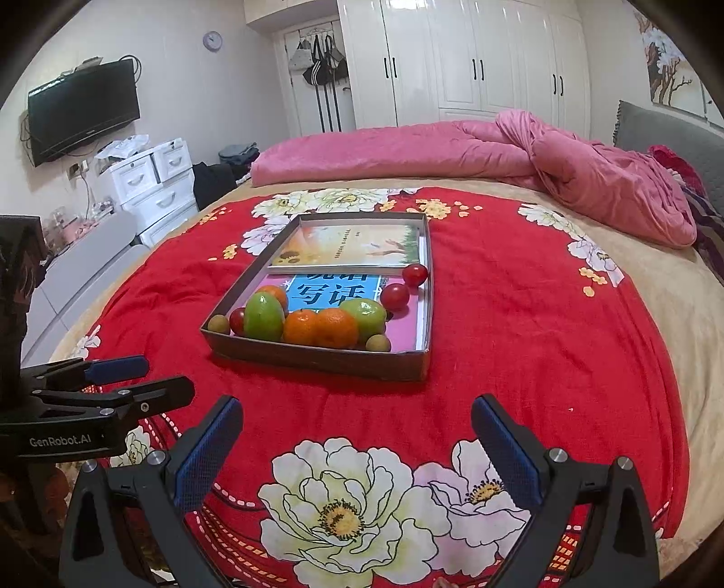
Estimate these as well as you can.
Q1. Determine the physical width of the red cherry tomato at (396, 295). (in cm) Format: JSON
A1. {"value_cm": 3.0}

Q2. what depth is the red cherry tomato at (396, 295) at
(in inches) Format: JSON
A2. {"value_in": 11.3}

